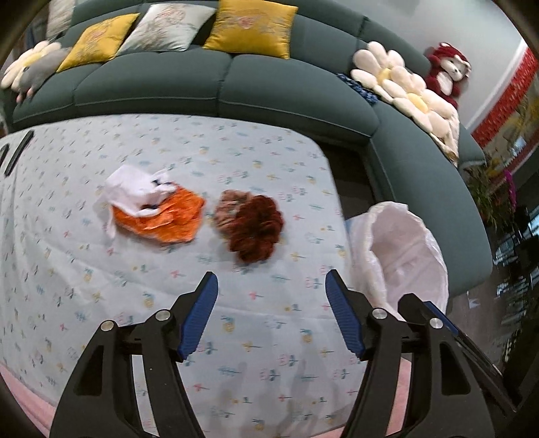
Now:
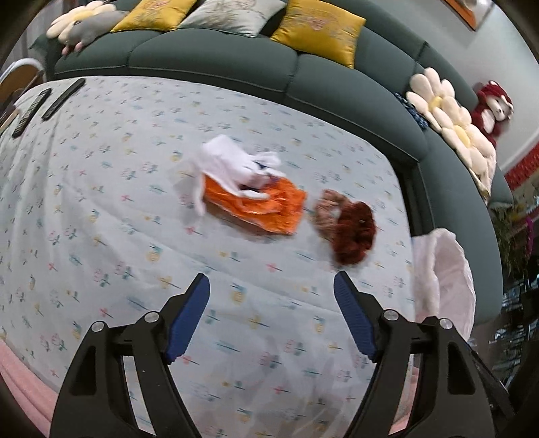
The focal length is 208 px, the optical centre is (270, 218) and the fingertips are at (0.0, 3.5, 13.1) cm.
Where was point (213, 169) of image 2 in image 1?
[116, 197]
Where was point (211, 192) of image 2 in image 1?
[119, 217]
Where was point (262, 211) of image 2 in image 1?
[155, 226]
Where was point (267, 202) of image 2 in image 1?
[160, 217]
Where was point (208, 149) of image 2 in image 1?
[110, 181]
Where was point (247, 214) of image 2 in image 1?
[145, 230]
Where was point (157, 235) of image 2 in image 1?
[89, 259]
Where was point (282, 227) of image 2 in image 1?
[180, 236]
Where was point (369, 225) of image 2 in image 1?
[272, 217]
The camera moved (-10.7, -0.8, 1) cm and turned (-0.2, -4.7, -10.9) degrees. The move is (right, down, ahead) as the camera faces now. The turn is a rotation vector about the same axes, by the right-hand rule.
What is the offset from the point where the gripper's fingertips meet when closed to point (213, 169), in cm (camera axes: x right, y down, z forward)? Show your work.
Same point in image 1: (116, 197)
Lens distortion: too large to triangulate
Depth: about 21.4 cm
Right of the camera: about -6.1 cm
Down from the camera: about -5.3 cm
From the fingertips = (right, down, depth) - fingertips = (-6.1, -5.3, 21.4) - (0.0, 3.5, 13.1) = (-6.1, -8.8, 8.3) cm
If I closed now, would that point be between the fingertips? no
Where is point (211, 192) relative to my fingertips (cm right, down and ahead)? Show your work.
Same point in image 1: (119, 217)
Lens distortion: too large to triangulate
Depth: about 21.9 cm
Right of the camera: about -6.4 cm
Down from the camera: about -2.8 cm
From the fingertips = (right, down, depth) - fingertips = (-6.4, -2.8, 21.9) - (0.0, 3.5, 13.1) = (-6.4, -6.3, 8.8) cm
If I closed now, would that point be between the fingertips? no
